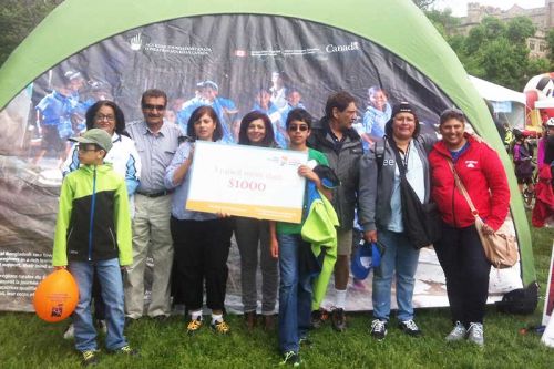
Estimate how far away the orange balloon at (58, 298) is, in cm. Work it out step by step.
Edges: (55, 269), (55, 322)
Real size: about 31.9 cm
Apparent size = 322 - 269 = 53 px
Focal length: about 510 px
Distance = focal length * real size / apparent size = 510 * 31.9 / 53 = 307.0 cm
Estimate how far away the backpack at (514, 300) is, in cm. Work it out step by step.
Edges: (496, 308), (538, 290)
Real size: about 39.1 cm
Apparent size = sqrt((538 - 496)^2 + (308 - 290)^2) = 46 px
Distance = focal length * real size / apparent size = 510 * 39.1 / 46 = 433.5 cm
